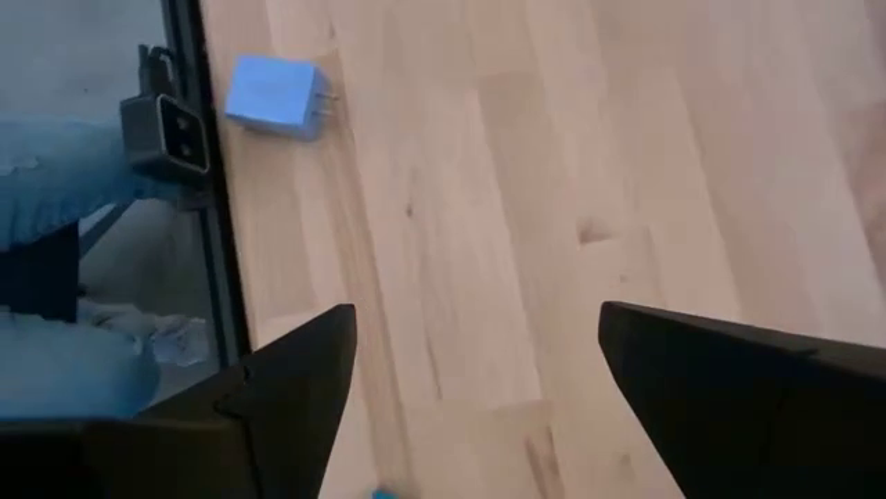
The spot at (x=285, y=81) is 2.8cm above the table.
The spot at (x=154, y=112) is 5.8cm above the table.
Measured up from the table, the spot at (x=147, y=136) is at 5.8cm.
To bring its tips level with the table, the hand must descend 20.0cm.
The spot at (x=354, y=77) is 0.0cm above the table.
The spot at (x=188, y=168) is 3.6cm above the table.
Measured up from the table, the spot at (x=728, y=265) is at 0.0cm.
